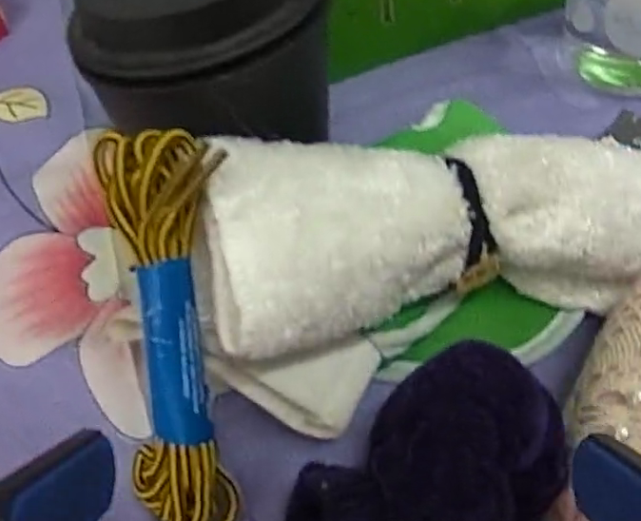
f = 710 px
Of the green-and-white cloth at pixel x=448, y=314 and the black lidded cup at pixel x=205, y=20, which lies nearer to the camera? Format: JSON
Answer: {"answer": "black lidded cup"}
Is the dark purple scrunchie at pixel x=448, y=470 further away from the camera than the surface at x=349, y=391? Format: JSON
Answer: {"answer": false}
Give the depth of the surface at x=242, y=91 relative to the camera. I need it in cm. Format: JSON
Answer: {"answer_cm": 20.5}
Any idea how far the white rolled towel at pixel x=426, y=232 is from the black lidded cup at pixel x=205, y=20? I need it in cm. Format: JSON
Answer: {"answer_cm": 8.8}
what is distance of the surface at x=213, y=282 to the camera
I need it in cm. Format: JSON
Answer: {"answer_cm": 19.0}
